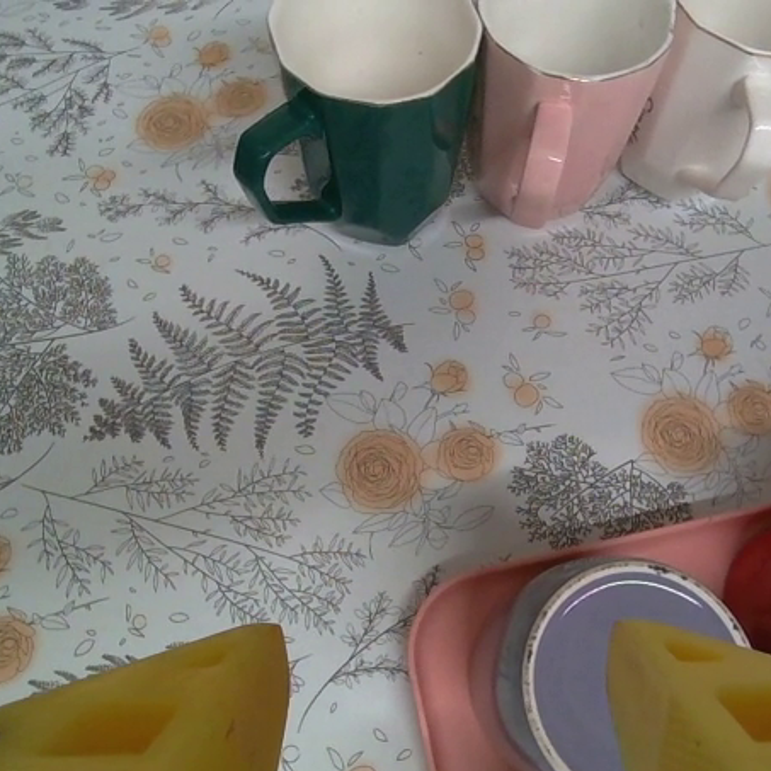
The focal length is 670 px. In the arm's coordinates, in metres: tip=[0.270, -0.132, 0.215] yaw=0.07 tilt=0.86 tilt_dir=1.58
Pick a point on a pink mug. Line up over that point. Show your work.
Pink mug: at (572, 51)
Where the gripper would land: (413, 680)
Error right in the image ≈ 0.071 m
Error up in the image ≈ 0.269 m
Image right, in the arm's axes = (cos(yaw), sin(yaw)) = (cos(0.07), sin(0.07)) = (0.998, 0.070)
Image up, in the arm's axes = (-sin(yaw), cos(yaw)) = (-0.070, 0.998)
Move = error right × image right + error up × image up = 0.071 × (0.998, 0.070) + 0.269 × (-0.070, 0.998) = (0.052, 0.273) m
New position = tip + move = (0.270, -0.132) + (0.052, 0.273) = (0.322, 0.141) m
Length of the move = √(0.052² + 0.273²) = 0.278 m
Lined up already (within 0.02 m)? 0.278 ≥ 0.02, so no
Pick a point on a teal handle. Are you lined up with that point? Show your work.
Teal handle: at (291, 123)
Where the gripper would land: (413, 680)
Error right in the image ≈ -0.050 m
Error up in the image ≈ 0.197 m
Image right, in the arm's axes = (cos(yaw), sin(yaw)) = (cos(0.07), sin(0.07)) = (0.998, 0.070)
Image up, in the arm's axes = (-sin(yaw), cos(yaw)) = (-0.070, 0.998)
Move = error right × image right + error up × image up = -0.050 × (0.998, 0.070) + 0.197 × (-0.070, 0.998) = (-0.064, 0.193) m
New position = tip + move = (0.270, -0.132) + (-0.064, 0.193) = (0.206, 0.061) m
Length of the move = √((-0.064)² + 0.193²) = 0.203 m
Lined up (within 0.02 m)? 0.203 ≥ 0.02, so no
